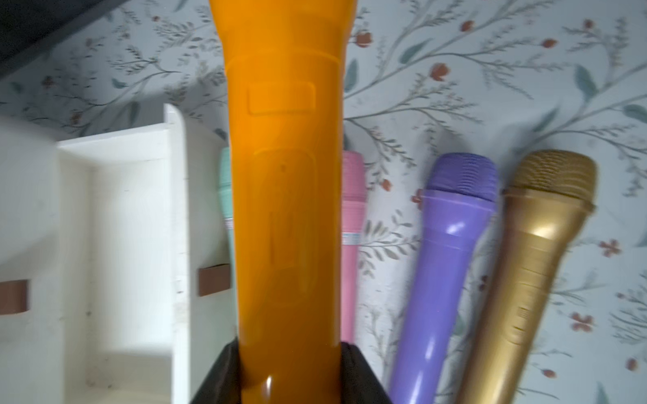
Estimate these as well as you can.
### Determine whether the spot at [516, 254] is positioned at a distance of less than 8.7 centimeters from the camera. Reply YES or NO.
NO

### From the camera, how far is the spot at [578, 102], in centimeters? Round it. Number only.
24

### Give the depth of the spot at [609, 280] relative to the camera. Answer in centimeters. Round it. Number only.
23

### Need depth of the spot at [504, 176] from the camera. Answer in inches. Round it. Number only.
10

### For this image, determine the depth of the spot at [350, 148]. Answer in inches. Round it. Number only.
10

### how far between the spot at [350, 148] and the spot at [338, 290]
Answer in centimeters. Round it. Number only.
20

